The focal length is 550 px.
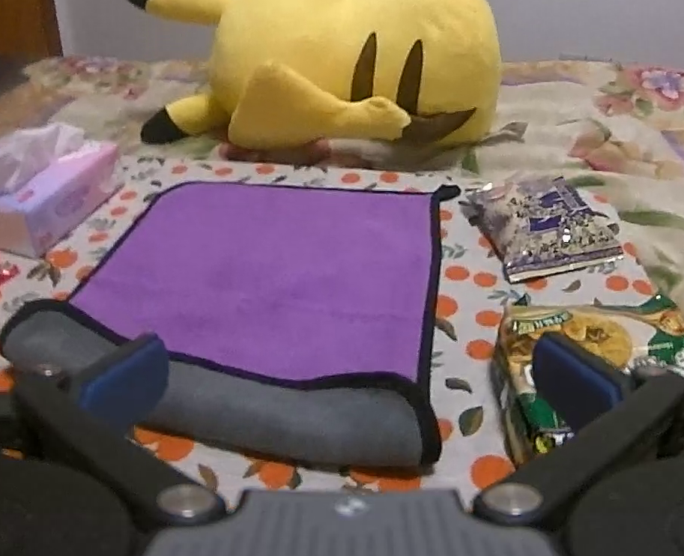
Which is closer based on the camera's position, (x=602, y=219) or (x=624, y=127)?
(x=602, y=219)

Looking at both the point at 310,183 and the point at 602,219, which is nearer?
the point at 602,219

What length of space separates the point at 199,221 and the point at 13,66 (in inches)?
29.28

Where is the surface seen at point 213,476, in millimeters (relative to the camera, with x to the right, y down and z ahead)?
(-75, 119, 308)

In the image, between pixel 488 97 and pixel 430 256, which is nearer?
pixel 430 256

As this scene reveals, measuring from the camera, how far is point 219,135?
765 millimetres

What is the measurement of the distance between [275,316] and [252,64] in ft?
1.23

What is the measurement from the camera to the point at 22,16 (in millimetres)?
1589

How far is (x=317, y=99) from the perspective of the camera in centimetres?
60.1

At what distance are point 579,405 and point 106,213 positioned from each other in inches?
22.00

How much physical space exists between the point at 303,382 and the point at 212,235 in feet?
0.70

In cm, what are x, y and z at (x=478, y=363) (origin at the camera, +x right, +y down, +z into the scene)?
(9.4, 6.1, 37.6)

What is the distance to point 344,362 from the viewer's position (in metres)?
0.38

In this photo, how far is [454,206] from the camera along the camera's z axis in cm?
55.5

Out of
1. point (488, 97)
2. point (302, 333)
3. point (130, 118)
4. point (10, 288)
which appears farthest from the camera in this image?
point (130, 118)

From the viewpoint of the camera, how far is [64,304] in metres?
0.38

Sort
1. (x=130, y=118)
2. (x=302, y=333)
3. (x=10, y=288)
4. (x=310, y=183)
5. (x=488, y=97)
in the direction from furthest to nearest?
(x=130, y=118), (x=488, y=97), (x=310, y=183), (x=10, y=288), (x=302, y=333)

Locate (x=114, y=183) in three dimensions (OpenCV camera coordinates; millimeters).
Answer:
(-259, -102, 586)

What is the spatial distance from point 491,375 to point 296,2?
0.52m

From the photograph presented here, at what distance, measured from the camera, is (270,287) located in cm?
44.9

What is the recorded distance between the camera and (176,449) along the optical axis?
323 mm

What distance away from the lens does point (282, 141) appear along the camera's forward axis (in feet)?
2.16

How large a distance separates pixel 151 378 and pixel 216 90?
66.0 cm
